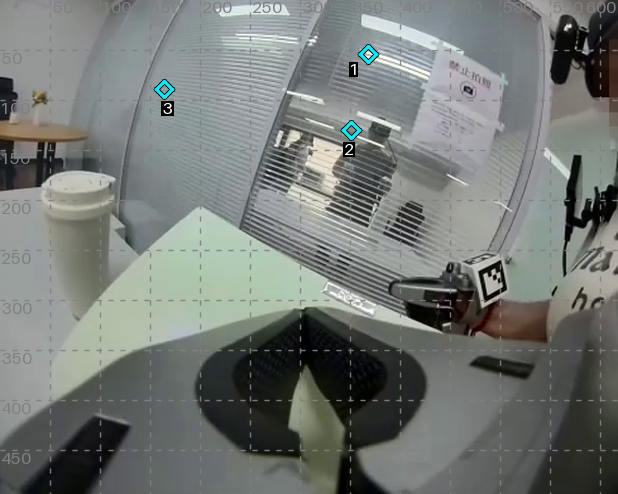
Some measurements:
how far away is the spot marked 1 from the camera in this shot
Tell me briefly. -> Approximately 50.9 cm.
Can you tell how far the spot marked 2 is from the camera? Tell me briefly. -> Approximately 63.7 cm.
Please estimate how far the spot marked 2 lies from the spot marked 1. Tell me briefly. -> Straight line: 33.8 cm.
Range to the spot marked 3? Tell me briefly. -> Approximately 69.7 cm.
